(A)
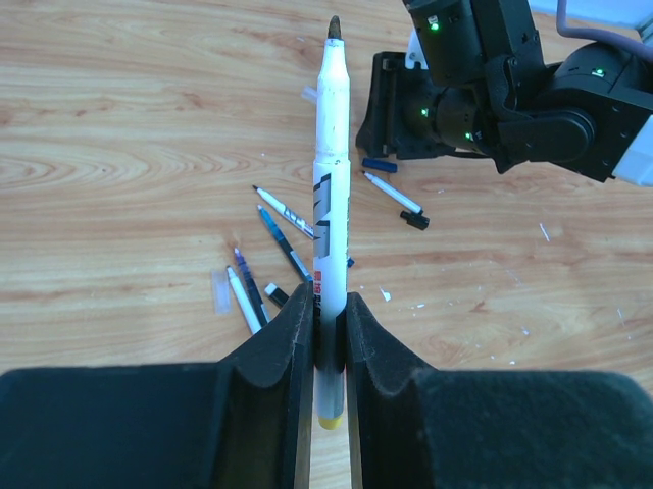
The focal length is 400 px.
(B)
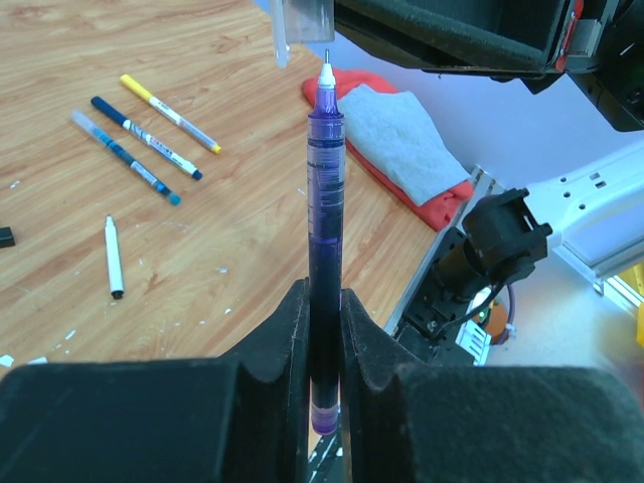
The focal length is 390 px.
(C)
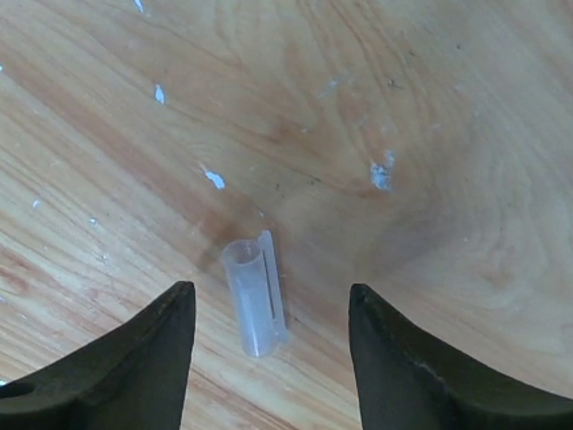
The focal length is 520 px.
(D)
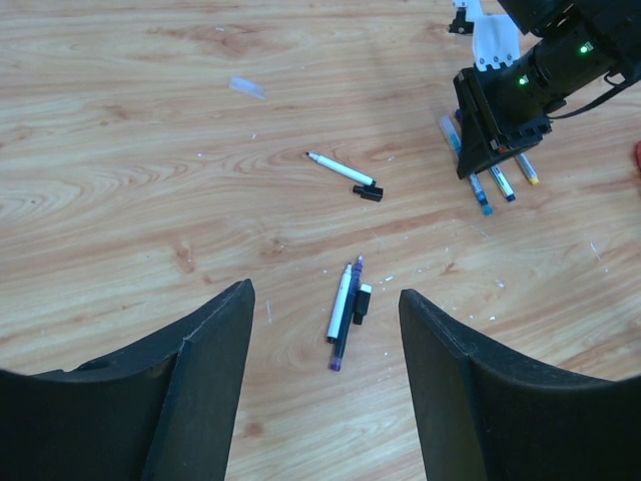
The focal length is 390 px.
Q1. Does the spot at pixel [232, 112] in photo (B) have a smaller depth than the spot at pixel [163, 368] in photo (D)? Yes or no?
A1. no

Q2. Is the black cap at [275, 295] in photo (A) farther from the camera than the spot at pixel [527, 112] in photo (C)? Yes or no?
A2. yes

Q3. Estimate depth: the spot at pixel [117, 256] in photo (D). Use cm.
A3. 36.5 cm

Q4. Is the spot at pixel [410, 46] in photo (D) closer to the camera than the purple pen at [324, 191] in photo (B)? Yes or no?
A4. no

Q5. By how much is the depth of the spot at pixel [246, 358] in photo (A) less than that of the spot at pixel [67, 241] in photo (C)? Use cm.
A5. 7.1 cm

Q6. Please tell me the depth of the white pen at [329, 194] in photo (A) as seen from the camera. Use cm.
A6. 10.6 cm

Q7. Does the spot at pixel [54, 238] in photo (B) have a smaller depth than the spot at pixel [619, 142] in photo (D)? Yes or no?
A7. yes

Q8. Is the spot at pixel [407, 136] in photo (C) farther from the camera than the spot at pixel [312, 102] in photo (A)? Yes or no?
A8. no

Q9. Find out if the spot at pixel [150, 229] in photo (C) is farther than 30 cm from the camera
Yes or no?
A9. no

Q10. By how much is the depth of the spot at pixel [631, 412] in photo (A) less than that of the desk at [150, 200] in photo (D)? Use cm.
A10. 35.9 cm

